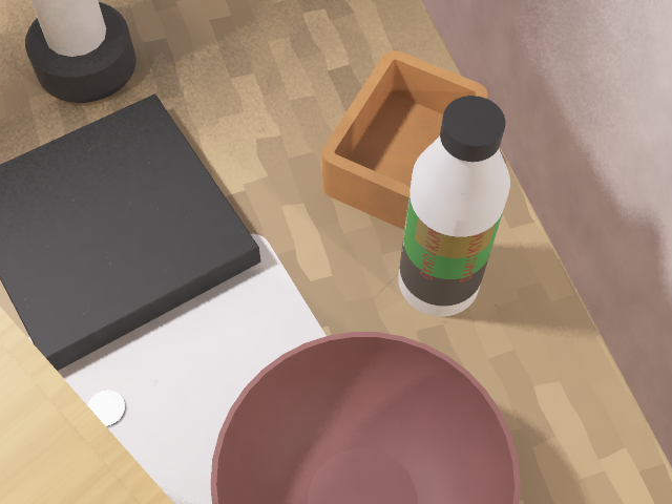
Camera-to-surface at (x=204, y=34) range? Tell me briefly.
The camera is 682 mm from the surface at (x=204, y=34).
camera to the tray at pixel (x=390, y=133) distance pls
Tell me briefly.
Around 635 mm.
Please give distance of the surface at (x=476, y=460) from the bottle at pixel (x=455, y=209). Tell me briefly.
Around 139 mm, point to point.
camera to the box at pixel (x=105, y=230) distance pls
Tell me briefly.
Maybe 575 mm.
